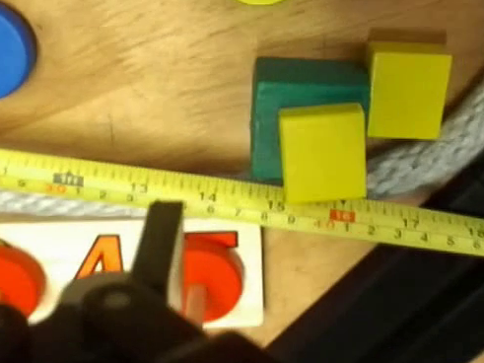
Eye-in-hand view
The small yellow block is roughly 2.8cm across.
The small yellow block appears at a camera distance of 24.1cm.
